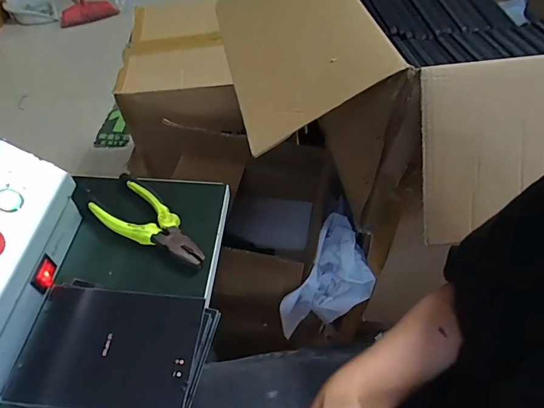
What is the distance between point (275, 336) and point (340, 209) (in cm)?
31.4

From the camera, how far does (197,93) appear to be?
3.028ft

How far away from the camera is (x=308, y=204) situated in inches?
40.68

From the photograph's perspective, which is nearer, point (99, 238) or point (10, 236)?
point (10, 236)

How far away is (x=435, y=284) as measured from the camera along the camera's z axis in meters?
0.642

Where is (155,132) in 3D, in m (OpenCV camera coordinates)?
(-0.292, -0.180, 1.002)

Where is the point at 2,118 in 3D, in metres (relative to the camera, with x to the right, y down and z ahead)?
(-1.000, -0.316, 1.484)

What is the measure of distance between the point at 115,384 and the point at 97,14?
2.471 metres

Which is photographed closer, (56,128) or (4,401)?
(4,401)

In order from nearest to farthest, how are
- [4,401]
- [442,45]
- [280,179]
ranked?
[4,401], [442,45], [280,179]

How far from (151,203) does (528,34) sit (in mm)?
558

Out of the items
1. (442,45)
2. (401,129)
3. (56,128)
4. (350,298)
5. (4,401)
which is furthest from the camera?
(56,128)

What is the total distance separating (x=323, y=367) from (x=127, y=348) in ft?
0.850

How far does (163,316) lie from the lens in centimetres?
36.2

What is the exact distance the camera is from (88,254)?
430 millimetres

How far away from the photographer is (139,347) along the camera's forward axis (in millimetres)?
345

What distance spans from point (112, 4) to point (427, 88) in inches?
94.95

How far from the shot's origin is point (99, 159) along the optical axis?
1.614 metres

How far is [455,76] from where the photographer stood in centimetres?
40.0

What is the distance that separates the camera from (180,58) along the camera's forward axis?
103.8 centimetres

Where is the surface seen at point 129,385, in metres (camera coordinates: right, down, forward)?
(-0.116, 0.149, 0.327)

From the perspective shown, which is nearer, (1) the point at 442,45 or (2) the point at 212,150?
(1) the point at 442,45

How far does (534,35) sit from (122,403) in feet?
2.196
